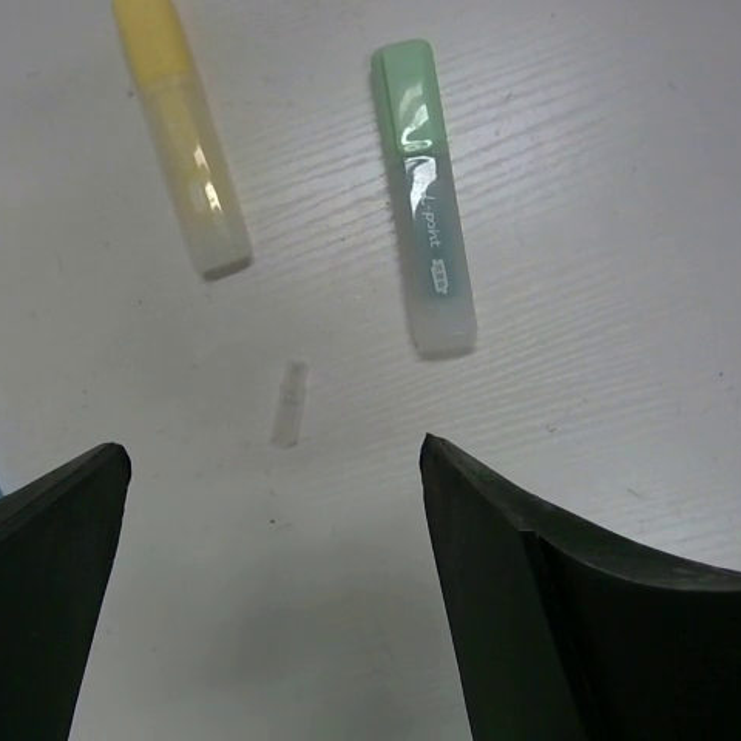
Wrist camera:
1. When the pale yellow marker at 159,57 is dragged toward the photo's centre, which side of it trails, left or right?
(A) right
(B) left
(B) left
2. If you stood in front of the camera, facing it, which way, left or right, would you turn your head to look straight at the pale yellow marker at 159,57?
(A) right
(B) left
(A) right
